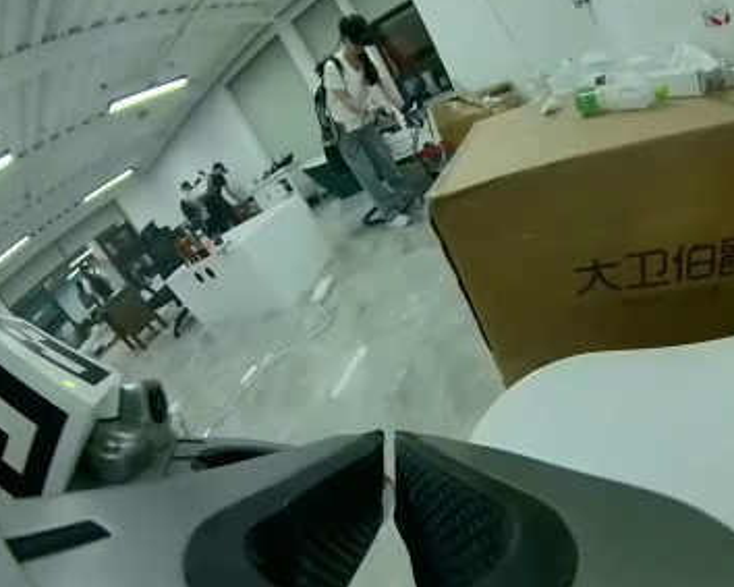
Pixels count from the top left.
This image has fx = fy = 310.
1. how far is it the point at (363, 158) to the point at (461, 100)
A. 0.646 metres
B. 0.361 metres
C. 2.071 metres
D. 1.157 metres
D
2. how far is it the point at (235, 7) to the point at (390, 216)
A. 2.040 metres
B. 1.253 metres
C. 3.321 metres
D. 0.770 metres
C
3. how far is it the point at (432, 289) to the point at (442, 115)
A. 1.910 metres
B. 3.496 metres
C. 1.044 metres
A
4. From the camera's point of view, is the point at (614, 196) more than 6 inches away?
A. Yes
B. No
A
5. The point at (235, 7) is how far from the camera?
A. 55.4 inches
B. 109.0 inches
B
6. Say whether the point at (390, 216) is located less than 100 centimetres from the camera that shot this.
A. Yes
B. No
B
